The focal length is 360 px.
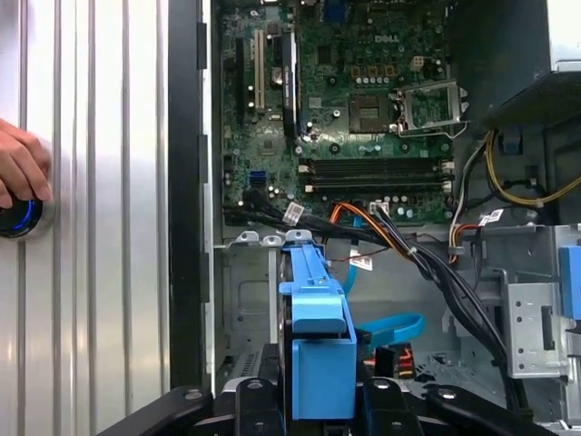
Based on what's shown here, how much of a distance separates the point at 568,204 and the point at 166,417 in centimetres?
41.1

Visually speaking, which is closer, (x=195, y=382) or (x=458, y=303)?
(x=195, y=382)

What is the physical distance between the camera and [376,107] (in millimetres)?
386

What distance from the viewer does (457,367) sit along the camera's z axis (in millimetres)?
370

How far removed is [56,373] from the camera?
396 millimetres

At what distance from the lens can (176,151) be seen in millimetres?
228

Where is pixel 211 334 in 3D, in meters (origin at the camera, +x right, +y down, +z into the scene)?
(-0.049, 0.072, 0.229)

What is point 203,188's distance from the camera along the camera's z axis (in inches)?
9.12

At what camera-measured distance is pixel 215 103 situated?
35.3cm

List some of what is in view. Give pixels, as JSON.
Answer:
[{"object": "grey sheet-metal drive cage", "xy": [263, 291]}]

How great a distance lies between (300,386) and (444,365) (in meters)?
0.319

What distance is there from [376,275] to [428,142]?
6.07 inches

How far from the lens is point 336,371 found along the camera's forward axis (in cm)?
11.2

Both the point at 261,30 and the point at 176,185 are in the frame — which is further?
the point at 261,30

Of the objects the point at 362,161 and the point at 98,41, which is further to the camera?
the point at 98,41

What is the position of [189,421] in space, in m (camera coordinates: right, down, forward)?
(-0.027, 0.055, 0.098)

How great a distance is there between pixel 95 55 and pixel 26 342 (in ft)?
1.100

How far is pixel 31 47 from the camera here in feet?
1.368
